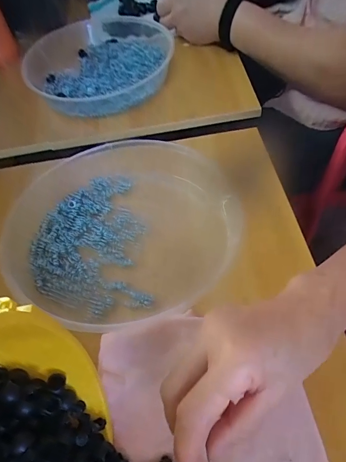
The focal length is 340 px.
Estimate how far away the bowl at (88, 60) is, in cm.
52.0
